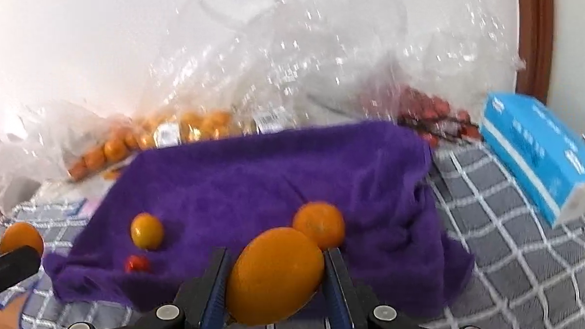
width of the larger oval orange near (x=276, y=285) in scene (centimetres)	3.0
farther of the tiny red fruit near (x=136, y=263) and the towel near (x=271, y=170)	towel
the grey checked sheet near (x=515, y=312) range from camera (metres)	0.146
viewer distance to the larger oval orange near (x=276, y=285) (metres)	0.097
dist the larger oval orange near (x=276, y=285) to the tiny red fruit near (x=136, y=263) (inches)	7.4
